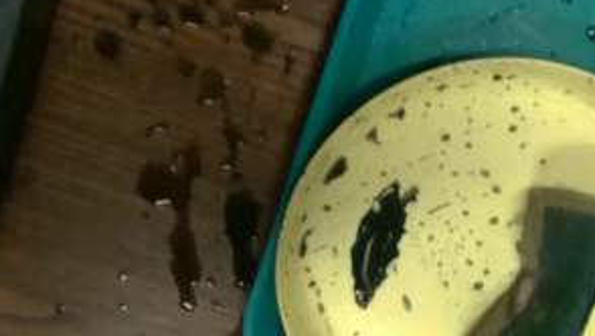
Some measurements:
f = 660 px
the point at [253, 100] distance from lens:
28.4 centimeters
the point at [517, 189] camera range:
27.8 centimeters
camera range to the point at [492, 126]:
27.3 centimeters
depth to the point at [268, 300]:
29.2 centimeters
